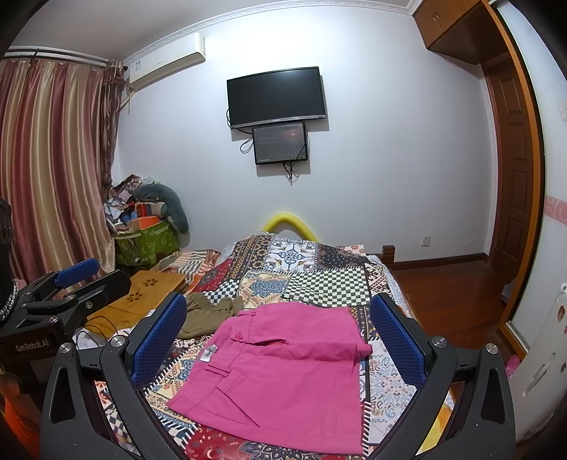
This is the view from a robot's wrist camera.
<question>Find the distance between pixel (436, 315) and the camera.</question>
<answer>Approx. 1136 mm</answer>
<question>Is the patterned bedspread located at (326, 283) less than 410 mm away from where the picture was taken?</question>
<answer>No</answer>
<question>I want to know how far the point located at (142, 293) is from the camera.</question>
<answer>Approx. 829 mm</answer>
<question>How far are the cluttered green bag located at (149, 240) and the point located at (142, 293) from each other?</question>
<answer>Approx. 836 mm</answer>
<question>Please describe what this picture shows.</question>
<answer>The picture shows a bedroom in which black robotic grippers with blue pads are positioned before a patchwork-covered bed with garments laid on it, with striped curtains to the left, two wall-mounted screens, an air conditioner and a wooden door to the right.</answer>
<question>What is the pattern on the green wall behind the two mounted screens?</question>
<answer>The wall behind the screens is plain white rather than green, and it has no visible pattern.</answer>
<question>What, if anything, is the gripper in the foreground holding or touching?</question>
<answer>The foreground gripper is open and does not appear to be holding anything.</answer>
